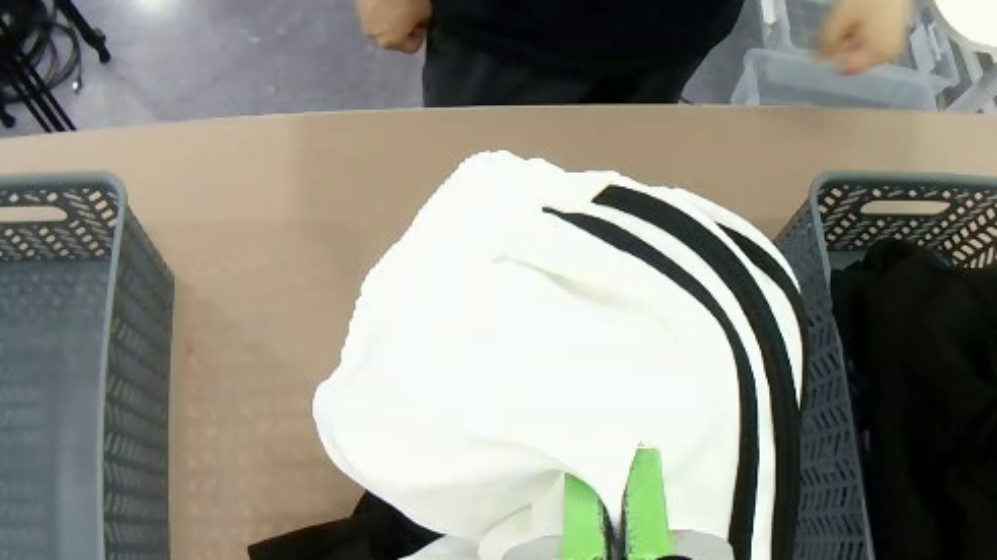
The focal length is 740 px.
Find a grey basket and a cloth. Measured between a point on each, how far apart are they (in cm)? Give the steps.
Grey basket: at (57, 281), depth ≈ 45.9 cm
Cloth: at (463, 78), depth ≈ 76.8 cm
Offset in the image plane ≈ 34.2 cm
Depth offset = 76.8 - 45.9 = 30.9 cm
Total distance = sqrt(offset in the image plane^2 + depth offset^2) = sqrt(34.2^2 + 30.9^2) = 46.1 cm
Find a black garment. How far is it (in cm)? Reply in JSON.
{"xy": [995, 504], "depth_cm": 36.7}
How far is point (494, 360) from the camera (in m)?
0.15
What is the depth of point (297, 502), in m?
0.45
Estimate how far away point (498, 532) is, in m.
0.15
